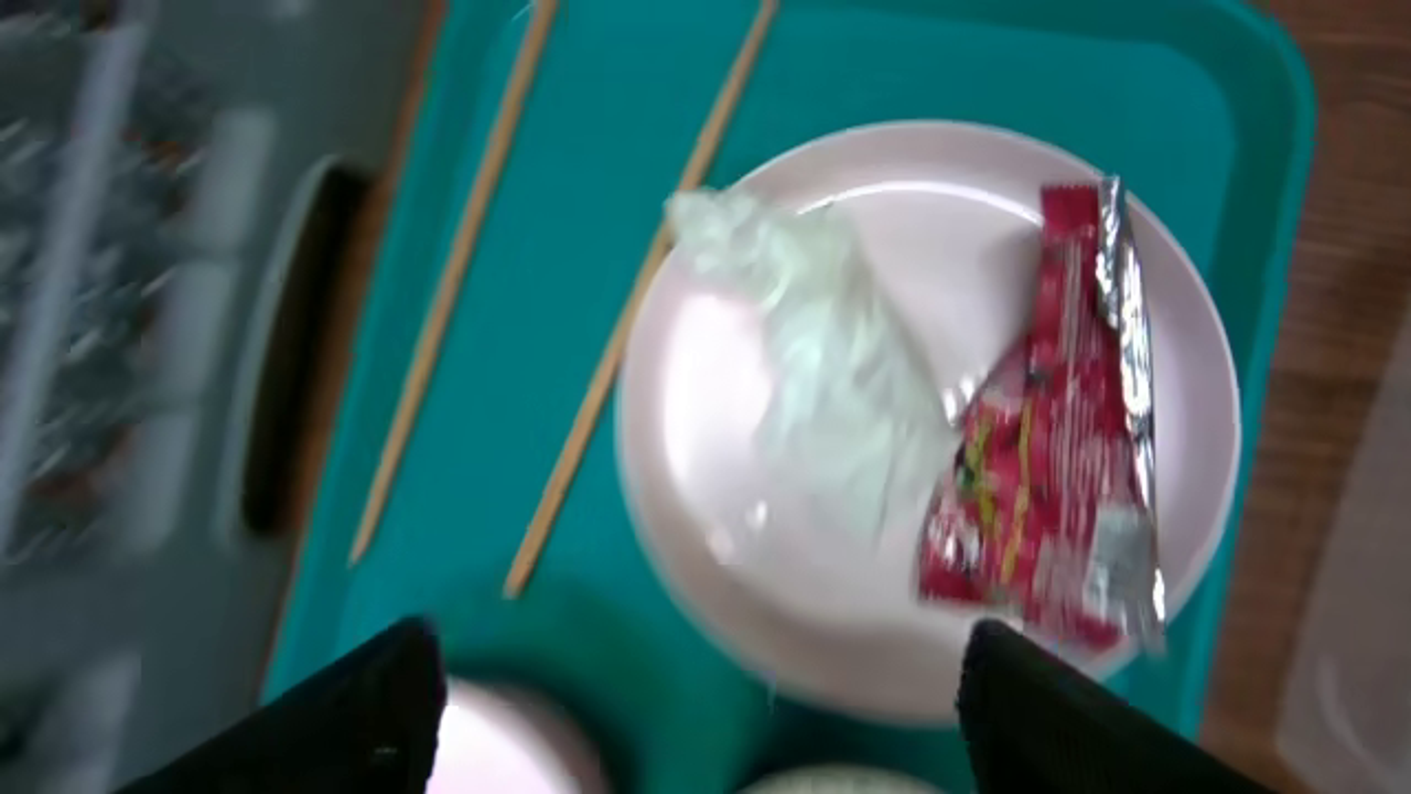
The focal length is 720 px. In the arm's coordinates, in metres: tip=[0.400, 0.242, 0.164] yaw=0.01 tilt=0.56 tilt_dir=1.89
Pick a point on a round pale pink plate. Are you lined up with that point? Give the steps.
Round pale pink plate: pixel (796, 596)
Spot straight below the gripper: (785, 539)
Error right in the picture ≈ 0.004 m
Error up in the picture ≈ -0.019 m
Picture right, in the arm's axes = (cos(yaw), sin(yaw)) = (cos(0.01), sin(0.01)) = (1.000, 0.010)
Picture up, in the arm's axes = (-sin(yaw), cos(yaw)) = (-0.010, 1.000)
Move = error right * picture right + error up * picture up = 0.004 * (1.000, 0.010) + (-0.019) * (-0.010, 1.000) = (0.004, -0.019) m
Target = tip + move = (0.400, 0.242) + (0.004, -0.019) = (0.404, 0.223) m
Length of the move = sqrt(0.004^2 + (-0.019)^2) = 0.019 m
Lined up (within 0.02 m)? 0.019 < 0.02, so yes
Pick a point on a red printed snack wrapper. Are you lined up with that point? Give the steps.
Red printed snack wrapper: pixel (1041, 530)
Spot straight below the gripper: (785, 539)
Error right in the picture ≈ 0.080 m
Error up in the picture ≈ 0.005 m
Picture right, in the arm's axes = (cos(yaw), sin(yaw)) = (cos(0.01), sin(0.01)) = (1.000, 0.010)
Picture up, in the arm's axes = (-sin(yaw), cos(yaw)) = (-0.010, 1.000)
Move = error right * picture right + error up * picture up = 0.080 * (1.000, 0.010) + 0.005 * (-0.010, 1.000) = (0.080, 0.006) m
Target = tip + move = (0.400, 0.242) + (0.080, 0.006) = (0.480, 0.248) m
Length of the move = sqrt(0.080^2 + 0.006^2) = 0.080 m
Lined up (within 0.02 m)? 0.080 >= 0.02, so no
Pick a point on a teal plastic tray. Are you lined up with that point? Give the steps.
Teal plastic tray: pixel (1158, 84)
Spot straight below the gripper: (785, 539)
Error right in the picture ≈ 0.129 m
Error up in the picture ≈ 0.155 m
Picture right, in the arm's axes = (cos(yaw), sin(yaw)) = (cos(0.01), sin(0.01)) = (1.000, 0.010)
Picture up, in the arm's axes = (-sin(yaw), cos(yaw)) = (-0.010, 1.000)
Move = error right * picture right + error up * picture up = 0.129 * (1.000, 0.010) + 0.155 * (-0.010, 1.000) = (0.127, 0.156) m
Target = tip + move = (0.400, 0.242) + (0.127, 0.156) = (0.527, 0.398) m
Length of the move = sqrt(0.127^2 + 0.156^2) = 0.201 m
Lined up (within 0.02 m)? 0.201 >= 0.02, so no
